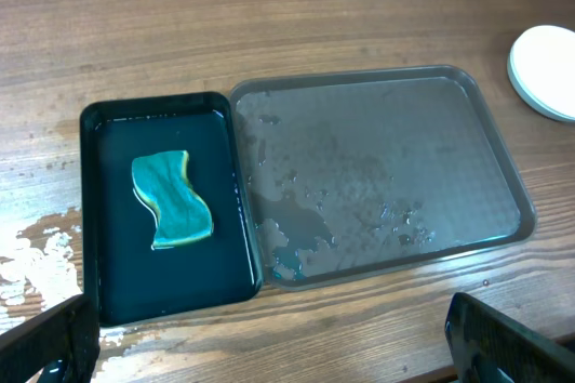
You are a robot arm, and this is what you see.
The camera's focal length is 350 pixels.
tool tip to the green sponge ... 34.7 centimetres
